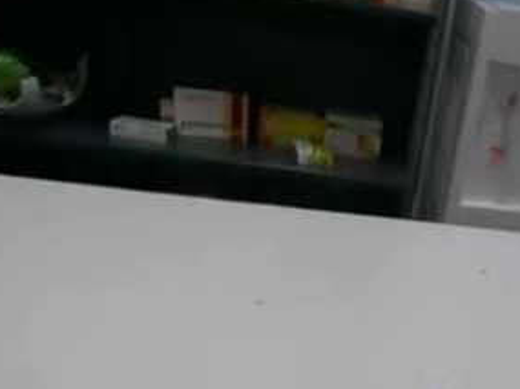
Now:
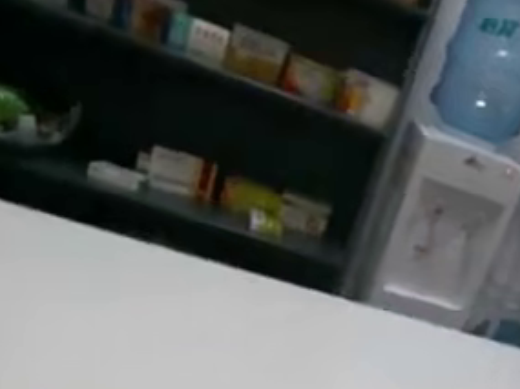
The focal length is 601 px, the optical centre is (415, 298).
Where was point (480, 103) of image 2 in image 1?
out of view
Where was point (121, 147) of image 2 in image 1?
[141, 97]
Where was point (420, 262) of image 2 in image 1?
[498, 165]
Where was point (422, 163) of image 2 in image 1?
[485, 44]
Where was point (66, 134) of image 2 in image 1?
[78, 93]
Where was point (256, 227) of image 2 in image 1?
[303, 160]
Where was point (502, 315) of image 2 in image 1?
out of view
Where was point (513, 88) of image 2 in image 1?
out of view
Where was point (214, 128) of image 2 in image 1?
[236, 54]
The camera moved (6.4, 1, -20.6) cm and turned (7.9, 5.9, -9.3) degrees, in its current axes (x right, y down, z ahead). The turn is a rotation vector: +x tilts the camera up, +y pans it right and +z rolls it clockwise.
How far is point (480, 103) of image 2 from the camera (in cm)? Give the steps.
Same point in image 1: out of view, so can't triangulate
Depth ≈ 154.2 cm
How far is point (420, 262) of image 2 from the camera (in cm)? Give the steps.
Same point in image 1: (498, 165)
Lens distortion: small
Corrected for the turn = (498, 165) rotated by (-7.9, -5.9, 9.3) degrees = (448, 260)
Shift in x = 448 − 420 = 28 px
Pixels from centre = 448 − 415 = 33 px
Depth = (focal length × move right − pixels from centre × move ahead) ÷ shift = (601 × 6.4 − 33 × (-20.6)) ÷ 28 = (3846.4 − (-679.8)) ÷ 28 = 4526.2 ÷ 28 = 161.7 cm
